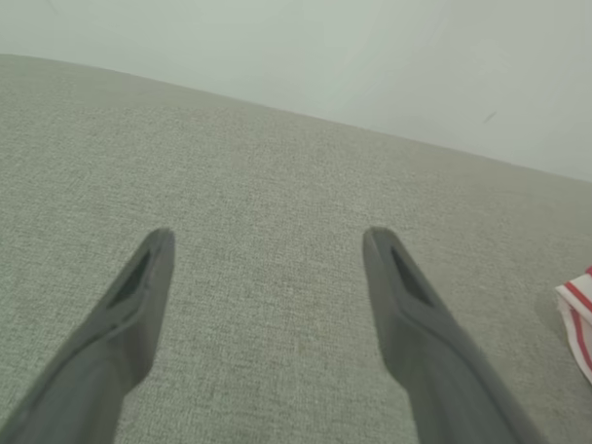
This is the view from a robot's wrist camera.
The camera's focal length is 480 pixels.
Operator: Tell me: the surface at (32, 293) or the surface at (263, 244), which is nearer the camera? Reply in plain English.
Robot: That would be the surface at (32, 293).
